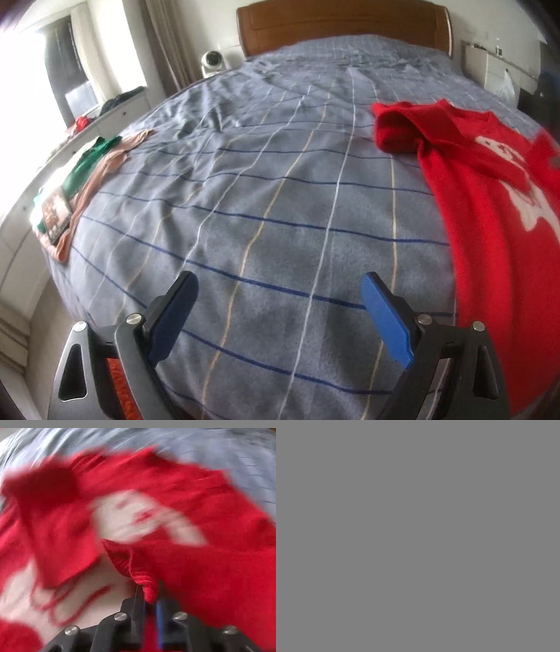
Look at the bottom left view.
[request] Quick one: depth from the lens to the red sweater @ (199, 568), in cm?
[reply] 12.5 centimeters
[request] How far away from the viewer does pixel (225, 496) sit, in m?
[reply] 0.198 meters
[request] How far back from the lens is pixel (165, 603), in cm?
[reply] 8.5 centimeters
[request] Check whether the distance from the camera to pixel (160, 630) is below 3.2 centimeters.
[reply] no
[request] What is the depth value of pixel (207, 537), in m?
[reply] 0.156 meters
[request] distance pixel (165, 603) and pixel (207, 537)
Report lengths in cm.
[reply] 10.0 centimeters
